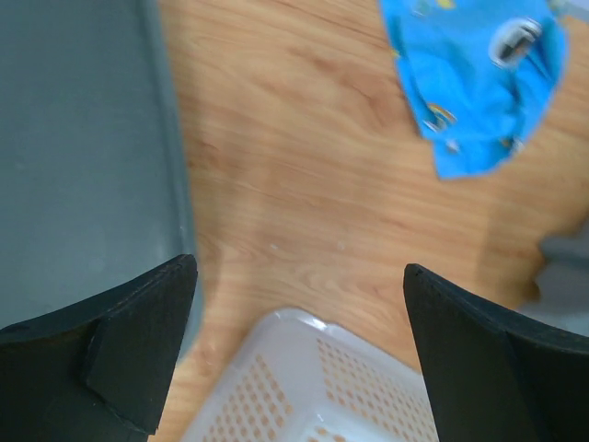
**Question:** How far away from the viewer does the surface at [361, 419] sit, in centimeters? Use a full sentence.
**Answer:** The surface at [361, 419] sits 25.2 centimeters from the camera.

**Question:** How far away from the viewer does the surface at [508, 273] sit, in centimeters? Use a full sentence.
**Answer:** The surface at [508, 273] sits 38.1 centimeters from the camera.

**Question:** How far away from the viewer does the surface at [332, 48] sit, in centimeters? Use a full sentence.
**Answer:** The surface at [332, 48] sits 33.1 centimeters from the camera.

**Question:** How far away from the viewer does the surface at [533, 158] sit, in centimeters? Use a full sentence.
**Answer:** The surface at [533, 158] sits 38.1 centimeters from the camera.

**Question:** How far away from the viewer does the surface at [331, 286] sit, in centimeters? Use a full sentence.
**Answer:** The surface at [331, 286] sits 34.1 centimeters from the camera.

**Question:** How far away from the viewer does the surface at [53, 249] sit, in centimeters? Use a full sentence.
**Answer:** The surface at [53, 249] sits 28.9 centimeters from the camera.

